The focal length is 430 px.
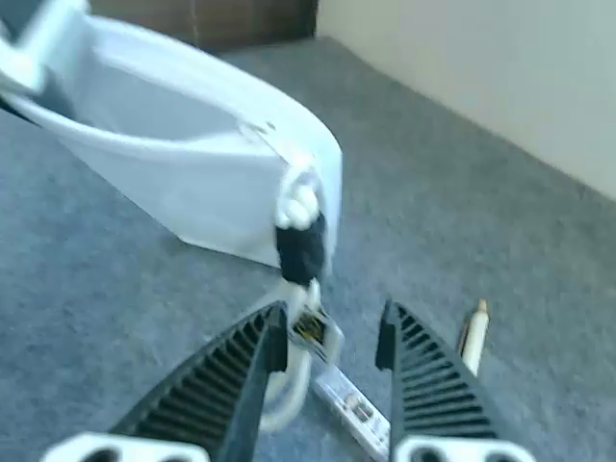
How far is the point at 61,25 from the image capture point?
12.7 cm

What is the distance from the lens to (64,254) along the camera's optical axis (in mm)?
328

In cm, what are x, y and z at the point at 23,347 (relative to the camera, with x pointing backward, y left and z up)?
(-27.0, 18.4, -7.2)

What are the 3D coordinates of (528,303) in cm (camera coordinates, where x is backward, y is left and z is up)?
(-32.0, -15.4, -5.3)

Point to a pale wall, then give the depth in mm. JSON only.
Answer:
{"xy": [500, 67], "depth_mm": 454}

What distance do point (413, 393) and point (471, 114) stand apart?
0.475m

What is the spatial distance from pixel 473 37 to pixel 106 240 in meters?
0.413

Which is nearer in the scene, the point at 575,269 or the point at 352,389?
the point at 352,389

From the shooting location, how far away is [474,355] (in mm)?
276

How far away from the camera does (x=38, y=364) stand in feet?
0.861

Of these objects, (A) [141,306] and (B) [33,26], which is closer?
(B) [33,26]

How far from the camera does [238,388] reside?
9.3cm

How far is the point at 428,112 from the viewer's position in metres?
0.516

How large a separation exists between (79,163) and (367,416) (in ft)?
1.134

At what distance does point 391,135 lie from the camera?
0.474m

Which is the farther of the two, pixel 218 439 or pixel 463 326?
pixel 463 326

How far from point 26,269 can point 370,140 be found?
1.085 feet

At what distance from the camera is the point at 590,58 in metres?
0.384
